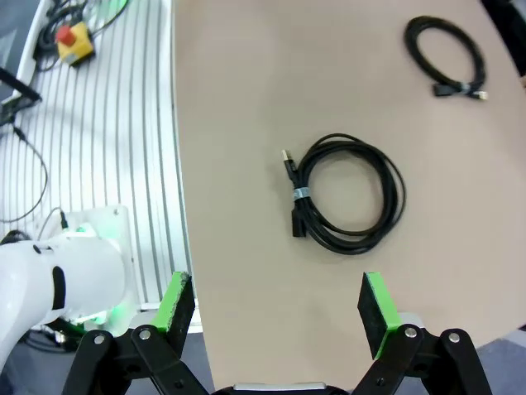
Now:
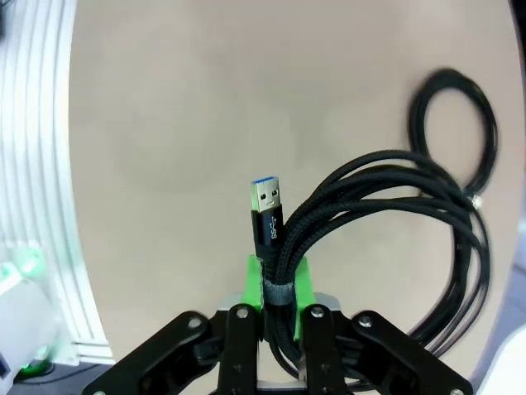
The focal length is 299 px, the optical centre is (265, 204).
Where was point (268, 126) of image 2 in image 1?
[313, 53]
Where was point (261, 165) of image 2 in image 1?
[313, 74]
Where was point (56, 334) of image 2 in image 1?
[122, 298]
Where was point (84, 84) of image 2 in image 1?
[187, 42]
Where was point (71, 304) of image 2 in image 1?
[144, 263]
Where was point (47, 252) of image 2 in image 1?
[128, 211]
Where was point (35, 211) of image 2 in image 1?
[121, 176]
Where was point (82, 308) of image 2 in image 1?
[154, 267]
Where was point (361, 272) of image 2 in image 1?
[408, 150]
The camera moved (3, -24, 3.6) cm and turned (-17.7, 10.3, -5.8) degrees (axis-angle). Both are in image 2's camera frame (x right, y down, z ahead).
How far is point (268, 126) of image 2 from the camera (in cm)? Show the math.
Same point in image 1: (313, 53)
Lens distortion: too large to triangulate
Depth by eye ~ 26.7 cm
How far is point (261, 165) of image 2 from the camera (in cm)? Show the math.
Same point in image 1: (313, 74)
Lens distortion: too large to triangulate
Depth by eye ~ 27.3 cm
